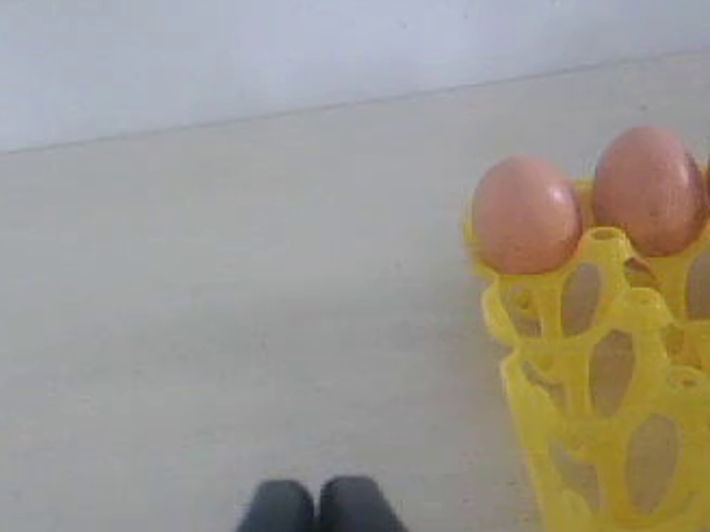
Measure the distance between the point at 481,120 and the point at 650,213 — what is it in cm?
21.6

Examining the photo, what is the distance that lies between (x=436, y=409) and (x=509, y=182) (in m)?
0.08

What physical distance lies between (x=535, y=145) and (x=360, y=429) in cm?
20.7

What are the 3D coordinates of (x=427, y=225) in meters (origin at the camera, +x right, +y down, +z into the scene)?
(0.030, -0.017, 0.447)

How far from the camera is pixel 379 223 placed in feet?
1.48

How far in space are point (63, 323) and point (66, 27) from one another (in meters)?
0.16

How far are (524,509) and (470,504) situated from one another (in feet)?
0.05

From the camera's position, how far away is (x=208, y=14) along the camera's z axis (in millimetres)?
503

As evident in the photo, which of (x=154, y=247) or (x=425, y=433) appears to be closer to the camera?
(x=425, y=433)

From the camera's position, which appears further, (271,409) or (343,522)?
(271,409)

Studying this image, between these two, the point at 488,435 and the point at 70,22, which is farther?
the point at 70,22

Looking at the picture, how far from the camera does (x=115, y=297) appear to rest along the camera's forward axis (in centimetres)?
42.3

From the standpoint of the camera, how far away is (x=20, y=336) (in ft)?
1.33

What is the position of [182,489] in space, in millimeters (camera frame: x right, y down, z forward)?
(-54, 70, 328)

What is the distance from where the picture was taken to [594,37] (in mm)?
535

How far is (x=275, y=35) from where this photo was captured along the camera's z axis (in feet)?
1.68

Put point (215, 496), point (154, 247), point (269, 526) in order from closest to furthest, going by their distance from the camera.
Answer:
1. point (269, 526)
2. point (215, 496)
3. point (154, 247)

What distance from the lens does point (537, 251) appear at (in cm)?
31.4

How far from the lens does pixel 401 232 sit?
1.460 ft

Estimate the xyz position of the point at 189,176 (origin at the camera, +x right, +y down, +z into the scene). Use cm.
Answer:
(-7.9, -4.3, 50.7)

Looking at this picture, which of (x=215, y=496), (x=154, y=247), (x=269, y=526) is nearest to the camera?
(x=269, y=526)

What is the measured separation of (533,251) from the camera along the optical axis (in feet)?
1.03

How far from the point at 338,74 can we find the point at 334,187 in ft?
0.24
